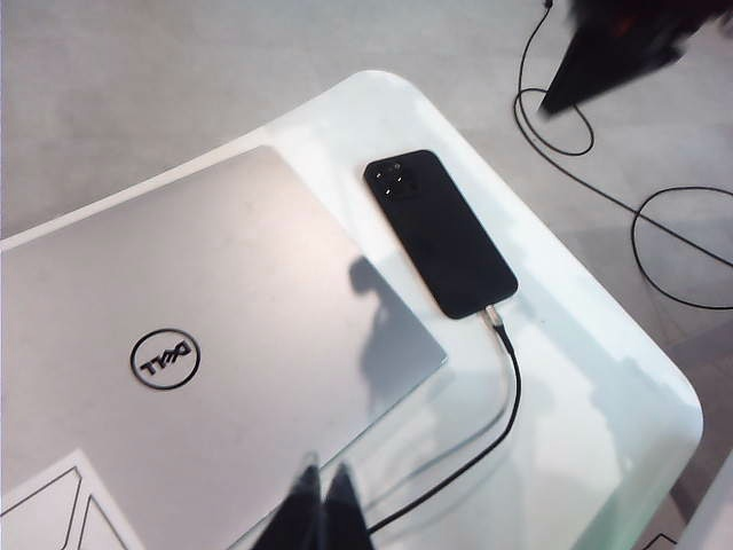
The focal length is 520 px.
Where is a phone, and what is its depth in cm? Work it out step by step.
Location: (466, 275)
Endpoints: (395, 157), (486, 306)
Size in the image = √((486 - 395)² + (306 - 157)²) = 175 px
Physical size ≈ 16.0 cm
Depth = focal length · physical size / size in the image = 520 · 16.0 / 175 = 47.5 cm
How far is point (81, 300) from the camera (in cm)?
32.5
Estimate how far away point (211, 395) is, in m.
0.32
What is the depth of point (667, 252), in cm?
156.0
